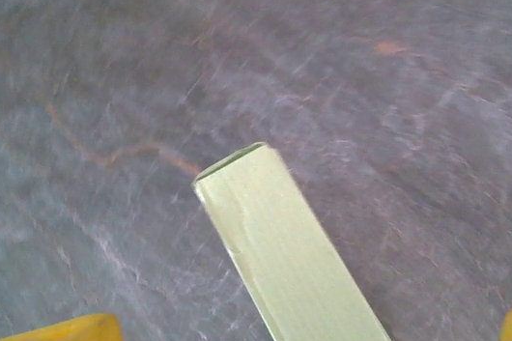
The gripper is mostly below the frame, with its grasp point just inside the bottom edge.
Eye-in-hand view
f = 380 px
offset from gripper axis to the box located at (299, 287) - Left: 0.4 centimetres, then down: 3.8 centimetres.
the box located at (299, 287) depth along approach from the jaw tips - 5.9 centimetres.
